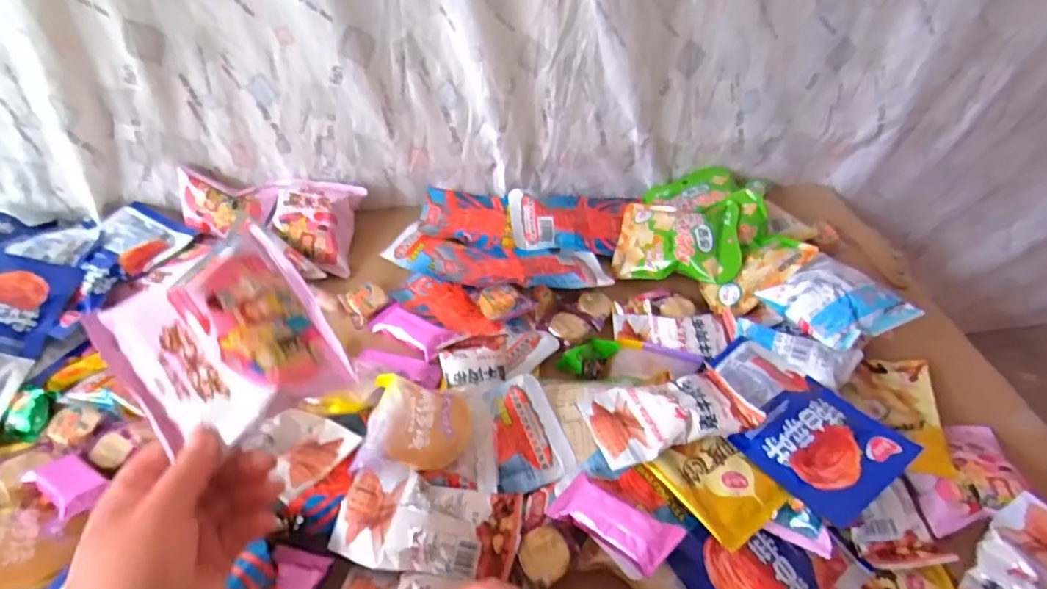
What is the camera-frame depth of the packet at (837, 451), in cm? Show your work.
Edges: (771, 400), (883, 491)
Physical span parallel to the image plane ≈ 12.2 cm
Span in pixels = sqrt((883 - 771)^2 + (491 - 400)^2) = 144 px
Focal length ≈ 550 px
Distance from the camera = focal length * physical span / span in pixels = 550 * 12.2 / 144 = 46.6 cm
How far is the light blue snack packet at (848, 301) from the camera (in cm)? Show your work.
Edges: (754, 293), (923, 314)
Physical span parallel to the image plane ≈ 18.0 cm
Span in pixels = sqrt((923 - 754)^2 + (314 - 293)^2) = 170 px
Distance from the camera = focal length * physical span / span in pixels = 550 * 18.0 / 170 = 58.2 cm
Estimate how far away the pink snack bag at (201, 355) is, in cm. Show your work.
Edges: (132, 396), (312, 291)
Physical span parallel to the image plane ≈ 12.6 cm
Span in pixels = sqrt((312 - 132)^2 + (396 - 291)^2) = 208 px
Distance from the camera = focal length * physical span / span in pixels = 550 * 12.6 / 208 = 33.3 cm
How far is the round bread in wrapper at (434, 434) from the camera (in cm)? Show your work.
Edges: (353, 466), (496, 466)
Physical span parallel to the image plane ≈ 12.1 cm
Span in pixels = 496 - 353 = 143 px
Distance from the camera = focal length * physical span / span in pixels = 550 * 12.1 / 143 = 46.5 cm
